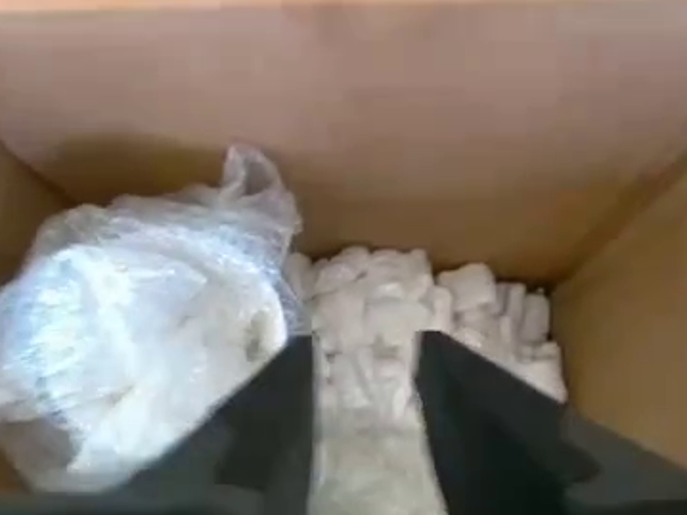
Prompt: What's the z-distance of pixel <622, 156> from the camera?
Options: 95.9 cm | 24.7 cm | 48.7 cm | 188.8 cm
Response: 24.7 cm

Prompt: From the camera, how far is pixel <676, 303>?
Options: 26.3 cm | 14.1 cm
Response: 26.3 cm

Prompt: farther from camera: pixel <398, 324> than pixel <64, 115>?
Options: Yes | No
Response: Yes

Prompt: Pixel <391, 182> — depth?
Options: 27.3 cm | 18.1 cm
Response: 27.3 cm

Prompt: Looking at this photo, what's the depth of pixel <182, 448>?
Options: 14.0 cm | 29.9 cm | 3.1 cm | 6.5 cm
Response: 6.5 cm

Prompt: i need the depth for pixel <190, 0>
Options: 11.0 cm | 5.1 cm | 16.1 cm | 7.5 cm
Response: 16.1 cm

Prompt: I'm wondering how far pixel <182, 448> is from pixel <622, 156>.
Options: 11.5 cm | 22.9 cm | 45.7 cm
Response: 22.9 cm

